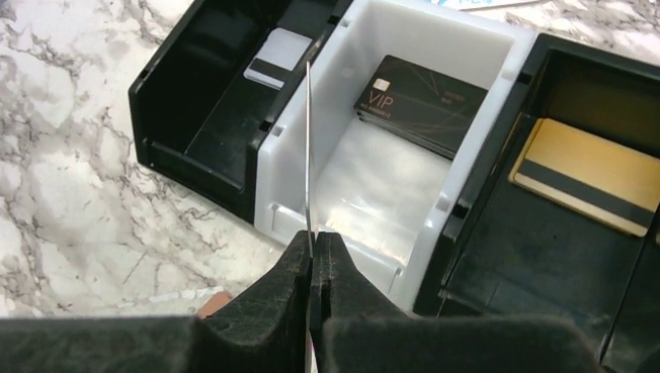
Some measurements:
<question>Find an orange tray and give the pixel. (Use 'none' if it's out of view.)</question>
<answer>none</answer>
<question>Give a pixel on the gold card, and its distance along the optical axis in centimeters. (Use 'none' if it's out of view.)</question>
<answer>(592, 175), 28.9 cm</answer>
<question>The dark card seen at (422, 102) — depth? (Use 'none' if it's out of view.)</question>
<answer>Roughly 32.3 cm</answer>
<question>Which would the camera see as farther away: the surface at (606, 304) or the surface at (131, 346)?</question>
<answer>The surface at (606, 304)</answer>
